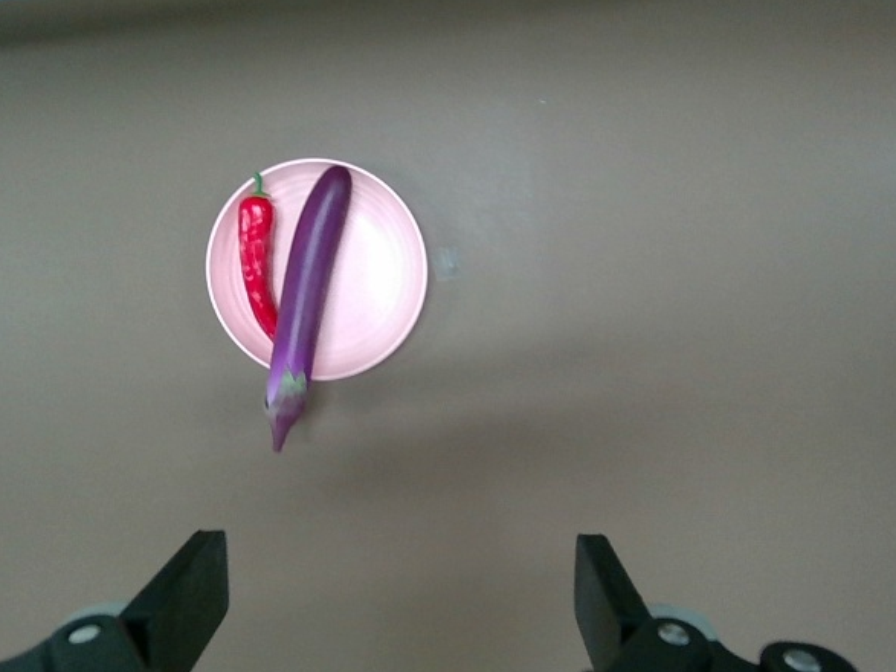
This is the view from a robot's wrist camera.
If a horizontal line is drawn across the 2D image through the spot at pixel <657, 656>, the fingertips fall above it.
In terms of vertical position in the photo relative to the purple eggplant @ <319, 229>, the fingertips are further down.
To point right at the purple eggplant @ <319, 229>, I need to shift 10 cm left and 11 cm up.
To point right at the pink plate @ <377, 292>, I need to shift 5 cm left and 5 cm up.
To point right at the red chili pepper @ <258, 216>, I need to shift 15 cm left and 12 cm up.
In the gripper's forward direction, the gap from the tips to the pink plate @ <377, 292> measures 40 cm.
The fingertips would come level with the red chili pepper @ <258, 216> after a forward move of 37 cm.
